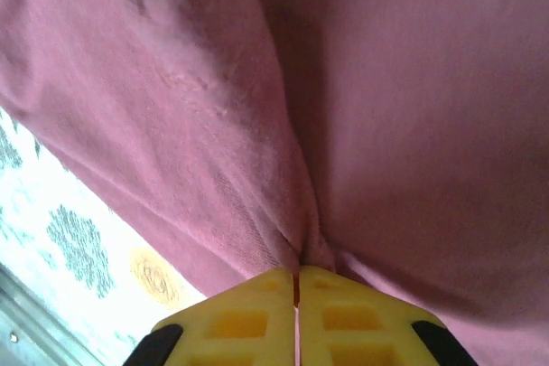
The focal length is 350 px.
[request] side-to-side offset of the maroon cloth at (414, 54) from fingertips
In mm, please. A rough figure will do. Answer in a sentence.
[reply] The lateral shift required before the jaws line up with the maroon cloth is 27 millimetres right.
[request] How far forward, along the gripper's axis, is the maroon cloth from the tips of the jaws? In mm, please. A rough figure will do. Answer in a sentence.
[reply] Along the tool axis, the maroon cloth sits beyond the tool tip by 14 millimetres.
[request] I want to point straight at the maroon cloth. In my camera view, up or down? Answer in a sentence.
[reply] Pointing the TCP at the maroon cloth means moving it in the image up.
